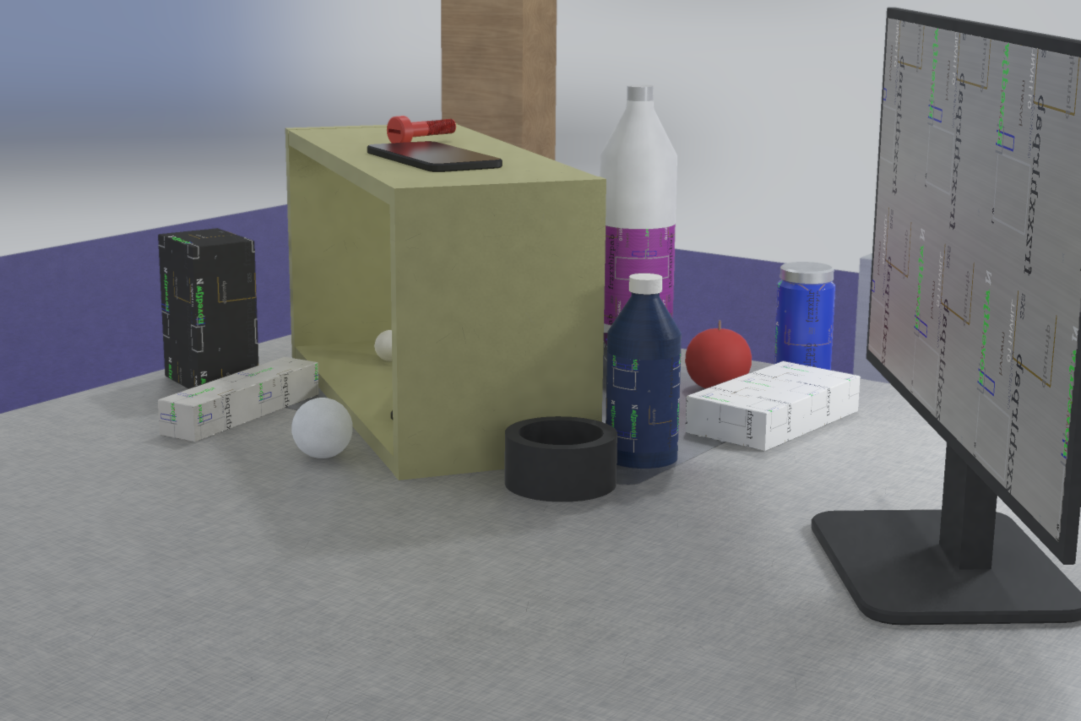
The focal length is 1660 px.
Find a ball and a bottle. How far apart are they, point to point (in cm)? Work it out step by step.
Ball: pixel (322, 428), depth ≈ 152.9 cm
Bottle: pixel (638, 203), depth ≈ 187.0 cm
Offset across the image ≈ 39.3 cm
Depth offset = 187.0 - 152.9 = 34.1 cm
Total distance = √(offset across the image² + depth offset²) = √(39.3² + 34.1²) = 52.0 cm
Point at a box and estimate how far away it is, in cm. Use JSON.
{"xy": [237, 398], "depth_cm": 165.1}
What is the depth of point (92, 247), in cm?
684.8
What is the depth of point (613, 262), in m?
1.90
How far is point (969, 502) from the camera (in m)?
1.26
